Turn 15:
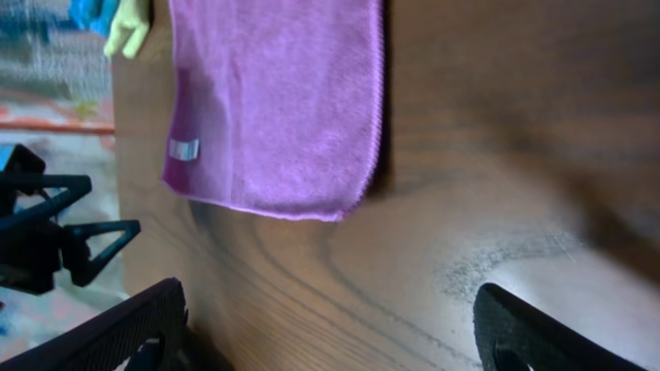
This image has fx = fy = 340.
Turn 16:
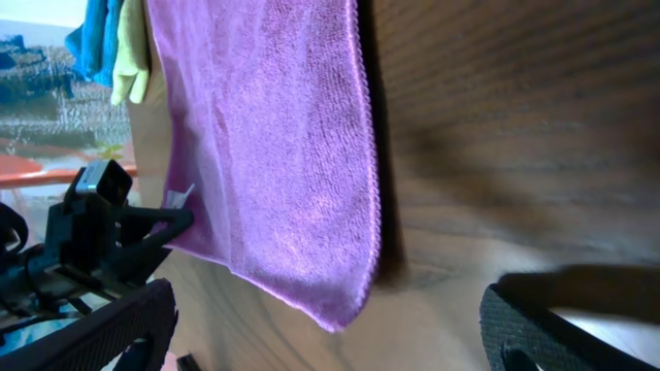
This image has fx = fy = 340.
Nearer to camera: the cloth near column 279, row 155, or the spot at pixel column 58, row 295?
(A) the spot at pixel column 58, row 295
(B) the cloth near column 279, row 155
(B) the cloth near column 279, row 155

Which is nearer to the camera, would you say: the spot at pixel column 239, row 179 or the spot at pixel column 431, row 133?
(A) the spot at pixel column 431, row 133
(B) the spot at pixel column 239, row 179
(A) the spot at pixel column 431, row 133

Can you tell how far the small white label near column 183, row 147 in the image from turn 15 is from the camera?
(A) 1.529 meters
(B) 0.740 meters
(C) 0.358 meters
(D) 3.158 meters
(C) 0.358 meters

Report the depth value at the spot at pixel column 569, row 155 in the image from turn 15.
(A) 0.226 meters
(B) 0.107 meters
(B) 0.107 meters

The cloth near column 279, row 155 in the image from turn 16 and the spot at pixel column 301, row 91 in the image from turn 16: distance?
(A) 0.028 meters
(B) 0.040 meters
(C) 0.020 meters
(B) 0.040 meters

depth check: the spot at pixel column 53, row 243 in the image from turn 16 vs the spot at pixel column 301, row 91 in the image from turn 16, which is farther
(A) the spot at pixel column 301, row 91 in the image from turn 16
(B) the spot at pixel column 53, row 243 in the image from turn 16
(B) the spot at pixel column 53, row 243 in the image from turn 16

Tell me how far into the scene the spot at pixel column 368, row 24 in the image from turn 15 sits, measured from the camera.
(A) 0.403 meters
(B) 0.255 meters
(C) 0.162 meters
(C) 0.162 meters

